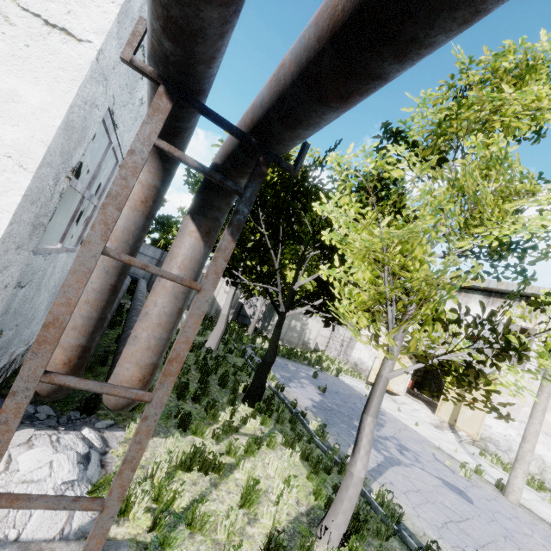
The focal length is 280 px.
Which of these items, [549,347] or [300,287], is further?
[300,287]

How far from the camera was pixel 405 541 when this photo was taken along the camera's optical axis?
548 centimetres

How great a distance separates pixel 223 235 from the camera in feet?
8.77

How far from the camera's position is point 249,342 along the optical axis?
60.1 ft

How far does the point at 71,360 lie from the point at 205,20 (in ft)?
13.3

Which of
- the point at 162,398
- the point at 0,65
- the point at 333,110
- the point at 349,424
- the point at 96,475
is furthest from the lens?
the point at 349,424

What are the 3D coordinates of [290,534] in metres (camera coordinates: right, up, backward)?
(0.25, -4.29, -4.57)

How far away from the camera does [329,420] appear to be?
10719mm

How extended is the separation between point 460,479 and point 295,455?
7.79 meters

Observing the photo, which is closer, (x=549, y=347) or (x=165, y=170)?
(x=165, y=170)

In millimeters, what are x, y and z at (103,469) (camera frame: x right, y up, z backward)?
(-2674, -3022, -4289)

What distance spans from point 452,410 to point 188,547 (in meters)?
20.7

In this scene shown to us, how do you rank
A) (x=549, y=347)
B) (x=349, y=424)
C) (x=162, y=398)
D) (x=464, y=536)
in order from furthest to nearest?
(x=349, y=424) → (x=464, y=536) → (x=549, y=347) → (x=162, y=398)

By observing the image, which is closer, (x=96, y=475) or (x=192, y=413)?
(x=96, y=475)

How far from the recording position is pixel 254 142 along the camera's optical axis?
2.70 meters

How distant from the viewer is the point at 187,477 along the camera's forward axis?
4.86 meters

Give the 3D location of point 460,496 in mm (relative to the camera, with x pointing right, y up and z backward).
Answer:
(5918, -7076, -8828)

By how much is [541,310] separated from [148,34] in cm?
597

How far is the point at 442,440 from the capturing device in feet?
49.3

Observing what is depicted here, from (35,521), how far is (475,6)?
5534mm

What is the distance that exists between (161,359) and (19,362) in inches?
161

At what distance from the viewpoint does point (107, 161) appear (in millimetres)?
15469

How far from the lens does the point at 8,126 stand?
286 cm
